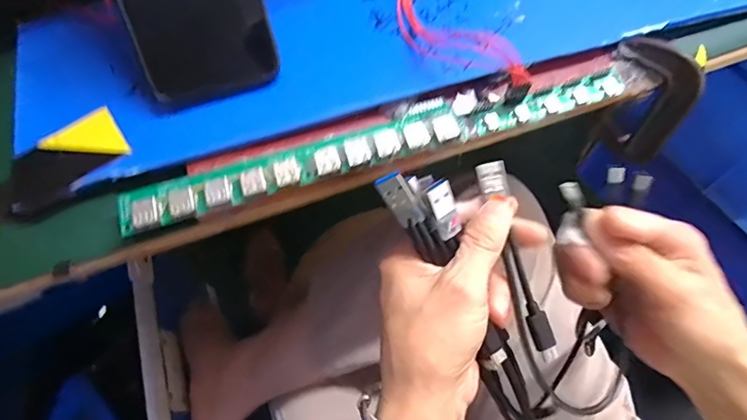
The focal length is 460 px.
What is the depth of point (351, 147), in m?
0.266
